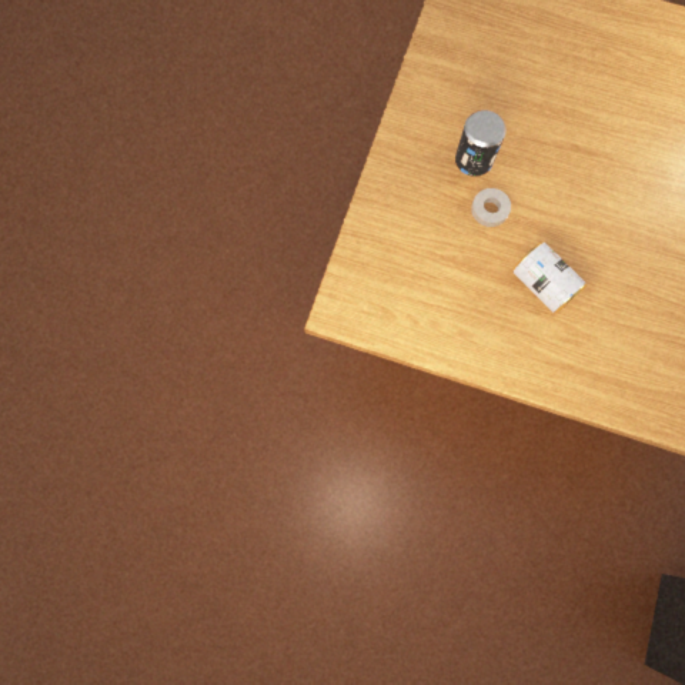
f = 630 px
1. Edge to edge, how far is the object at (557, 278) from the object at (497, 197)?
81 millimetres
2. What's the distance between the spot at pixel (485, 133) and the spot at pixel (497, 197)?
124 millimetres
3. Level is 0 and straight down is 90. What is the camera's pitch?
75°
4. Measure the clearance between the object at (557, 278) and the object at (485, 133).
181 millimetres
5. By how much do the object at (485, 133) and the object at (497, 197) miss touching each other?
36 millimetres
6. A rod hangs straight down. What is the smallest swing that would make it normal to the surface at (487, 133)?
0°
